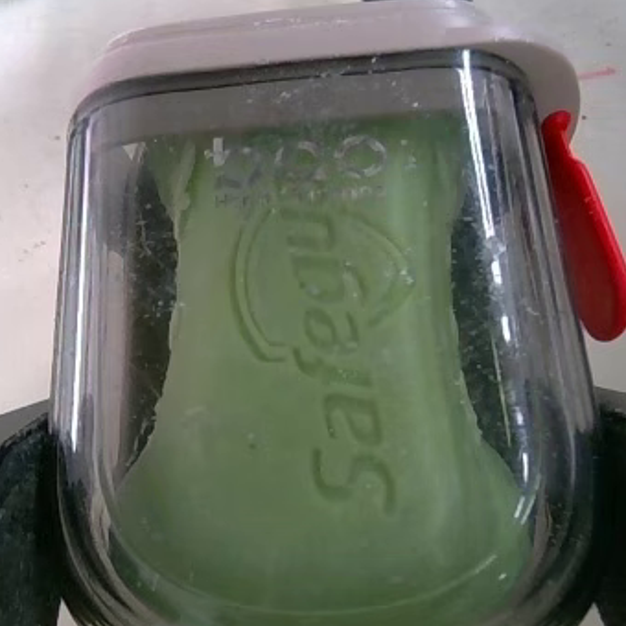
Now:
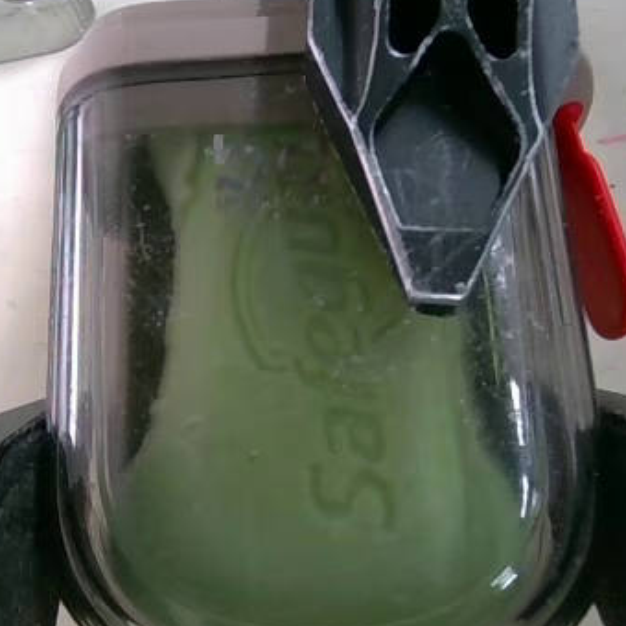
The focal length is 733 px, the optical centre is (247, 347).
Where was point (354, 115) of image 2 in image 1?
moved
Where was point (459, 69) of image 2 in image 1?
moved
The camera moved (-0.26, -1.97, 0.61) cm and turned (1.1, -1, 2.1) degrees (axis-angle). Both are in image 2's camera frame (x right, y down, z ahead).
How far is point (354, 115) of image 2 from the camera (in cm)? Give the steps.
In image 1: it moved, so can't triangulate
Depth by eye ≈ 6.9 cm
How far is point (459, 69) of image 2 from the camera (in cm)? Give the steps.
In image 1: it moved, so can't triangulate
Depth by eye ≈ 6.7 cm
